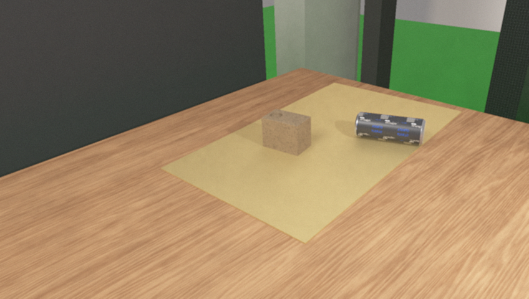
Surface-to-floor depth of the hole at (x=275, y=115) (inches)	0.2
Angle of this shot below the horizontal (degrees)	28
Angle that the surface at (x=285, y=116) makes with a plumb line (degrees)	89
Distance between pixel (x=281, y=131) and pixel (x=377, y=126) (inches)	7.7
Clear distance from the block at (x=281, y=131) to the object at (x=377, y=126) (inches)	3.6
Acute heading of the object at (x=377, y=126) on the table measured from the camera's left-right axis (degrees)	24
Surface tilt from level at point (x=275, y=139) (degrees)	90
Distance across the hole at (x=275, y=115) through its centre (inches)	1.0
